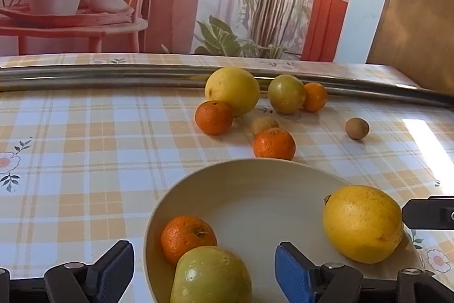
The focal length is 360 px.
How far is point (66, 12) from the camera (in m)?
0.737
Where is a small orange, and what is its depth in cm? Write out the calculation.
Location: (188, 238)
Opposite edges: (161, 247), (209, 224)
Size in pixels = sqrt((209 - 161)^2 + (247 - 224)^2) = 53 px
Real size ≈ 3.3 cm
Distance from the camera = focal length * real size / size in pixels = 360 * 3.3 / 53 = 22.4 cm
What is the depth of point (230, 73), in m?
0.374
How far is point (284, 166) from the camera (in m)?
0.293
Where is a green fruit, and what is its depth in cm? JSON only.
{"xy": [210, 287], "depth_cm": 16.5}
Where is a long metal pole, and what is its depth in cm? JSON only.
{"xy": [113, 77], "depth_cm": 40.5}
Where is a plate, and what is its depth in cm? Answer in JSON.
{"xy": [257, 185], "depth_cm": 28.8}
